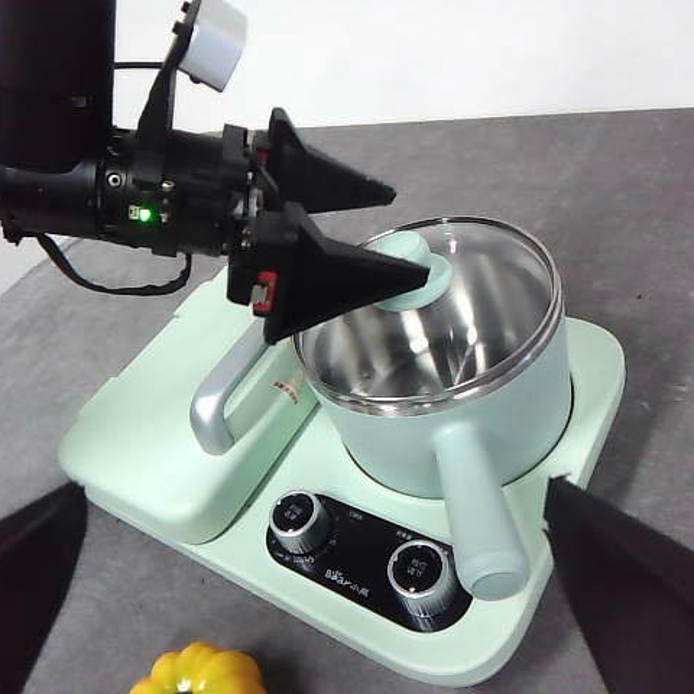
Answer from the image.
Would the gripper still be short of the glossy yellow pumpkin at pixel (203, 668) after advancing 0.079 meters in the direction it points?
yes
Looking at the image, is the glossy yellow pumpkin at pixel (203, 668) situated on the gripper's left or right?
left
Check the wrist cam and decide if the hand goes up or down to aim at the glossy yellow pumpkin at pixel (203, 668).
down
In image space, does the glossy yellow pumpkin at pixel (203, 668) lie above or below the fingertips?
below
